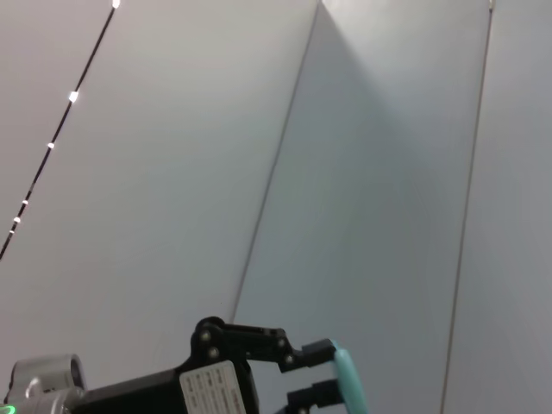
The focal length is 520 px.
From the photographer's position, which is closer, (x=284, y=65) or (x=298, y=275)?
(x=298, y=275)

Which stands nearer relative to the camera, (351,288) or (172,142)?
(351,288)

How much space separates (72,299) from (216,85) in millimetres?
424

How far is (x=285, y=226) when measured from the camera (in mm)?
846

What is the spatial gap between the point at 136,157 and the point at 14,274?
23.9 cm

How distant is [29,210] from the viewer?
0.704 metres

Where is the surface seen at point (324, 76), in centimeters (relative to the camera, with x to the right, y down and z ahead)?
(7.8, -24.0, 95.2)

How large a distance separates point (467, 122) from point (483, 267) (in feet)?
0.650

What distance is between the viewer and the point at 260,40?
982 millimetres

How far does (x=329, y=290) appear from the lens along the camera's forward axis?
0.707 metres

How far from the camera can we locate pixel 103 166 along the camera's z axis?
2.541 feet

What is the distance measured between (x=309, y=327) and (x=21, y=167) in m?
0.440

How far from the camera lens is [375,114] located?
2.605 feet

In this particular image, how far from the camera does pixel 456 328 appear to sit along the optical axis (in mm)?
545

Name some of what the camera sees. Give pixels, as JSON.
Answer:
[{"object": "teal-handled scissors", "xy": [347, 383]}]

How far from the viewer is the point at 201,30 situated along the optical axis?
0.911 metres

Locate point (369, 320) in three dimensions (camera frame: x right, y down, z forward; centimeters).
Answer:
(10.6, 13.6, 63.3)

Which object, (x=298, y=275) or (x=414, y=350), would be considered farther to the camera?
(x=298, y=275)
